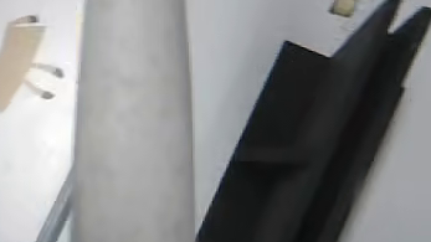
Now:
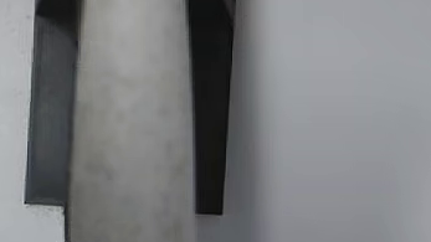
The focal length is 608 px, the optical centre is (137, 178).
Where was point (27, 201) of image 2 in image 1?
out of view
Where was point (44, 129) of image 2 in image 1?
[209, 229]
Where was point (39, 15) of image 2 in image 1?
[231, 163]
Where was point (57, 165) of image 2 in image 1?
out of view
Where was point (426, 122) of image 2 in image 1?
out of view
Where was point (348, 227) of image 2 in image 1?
out of view
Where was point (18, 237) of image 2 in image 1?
out of view
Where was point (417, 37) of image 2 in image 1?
out of view
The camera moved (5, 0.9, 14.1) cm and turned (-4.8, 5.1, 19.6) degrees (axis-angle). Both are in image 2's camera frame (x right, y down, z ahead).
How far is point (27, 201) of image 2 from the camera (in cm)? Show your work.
Match in image 1: out of view, so can't triangulate
Depth by eye ~ 23.8 cm
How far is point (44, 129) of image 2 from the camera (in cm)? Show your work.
Match in image 1: (209, 229)
Lens distortion: small
With the camera's turn undone = (209, 229) rotated by (4.8, -5.1, -19.6) degrees = (160, 161)
Disparity in x = 160 - 44 = 116 px
Pixels from centre = 160 - 137 = 23 px
Depth = (focal length * move right - pixels from centre * move ahead) / disparity = (608 * 5 - 23 * 14.1) / 116 = (3040 - 324.3) / 116 = 2715.7 / 116 = 23.4 cm
